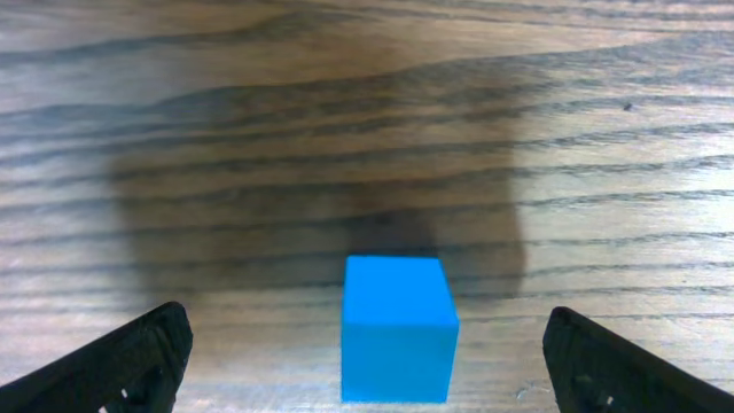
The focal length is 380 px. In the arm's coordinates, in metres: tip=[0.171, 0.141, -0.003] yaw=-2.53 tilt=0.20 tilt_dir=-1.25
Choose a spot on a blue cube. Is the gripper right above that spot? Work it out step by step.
Blue cube: at (398, 316)
Spot straight below the gripper: (369, 321)
Gap right in the picture ≈ 0.006 m
Gap up in the picture ≈ 0.014 m
Picture right, in the arm's axes = (cos(yaw), sin(yaw)) = (cos(-2.53), sin(-2.53)) = (-0.819, -0.574)
Picture up, in the arm's axes = (-sin(yaw), cos(yaw)) = (0.574, -0.819)
Move = gap right · picture right + gap up · picture up = 0.006 · (-0.819, -0.574) + 0.014 · (0.574, -0.819) = (0.003, -0.015) m
New position = tip + move = (0.171, 0.141) + (0.003, -0.015) = (0.174, 0.126) m
Distance to move = √(0.003² + (-0.015)²) = 0.015 m
Lined up (within 0.02 m)? 0.015 < 0.02, so yes
